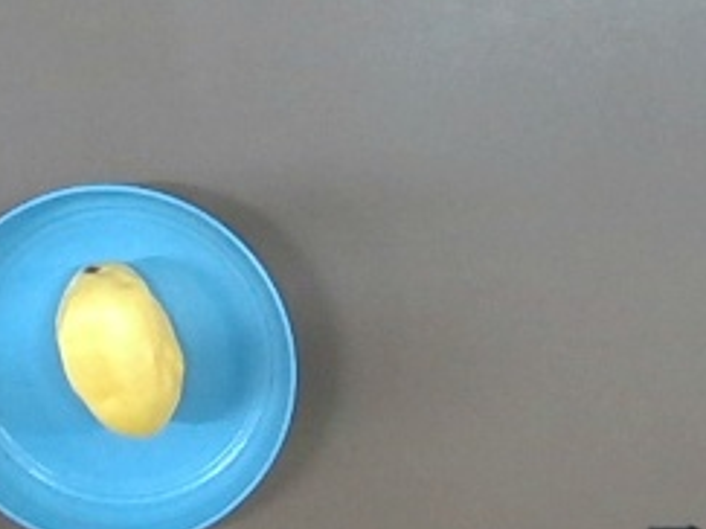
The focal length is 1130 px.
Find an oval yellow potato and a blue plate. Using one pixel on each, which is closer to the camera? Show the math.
Oval yellow potato: at (123, 356), depth: about 54.5 cm
Blue plate: at (76, 483), depth: about 61.0 cm
Compare the depths: 54.5 < 61.0
Closer: oval yellow potato
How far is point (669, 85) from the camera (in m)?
0.594
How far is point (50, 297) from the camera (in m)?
0.601
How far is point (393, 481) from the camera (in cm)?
61.4
